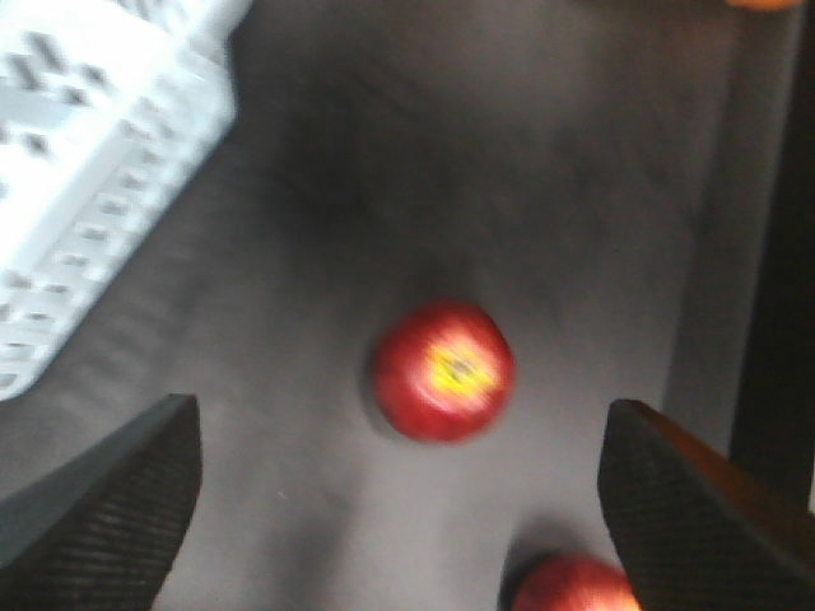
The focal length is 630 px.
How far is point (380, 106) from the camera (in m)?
0.408
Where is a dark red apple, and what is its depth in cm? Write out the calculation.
Location: (442, 363)
Edge pixels: (379, 404), (506, 341)
Size in pixels = sqrt((506 - 379)^2 + (404 - 341)^2) = 142 px
Real size ≈ 7.3 cm
Distance from the camera = focal length * real size / size in pixels = 630 * 7.3 / 142 = 32.4 cm
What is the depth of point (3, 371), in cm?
30.3
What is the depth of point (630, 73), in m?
0.434
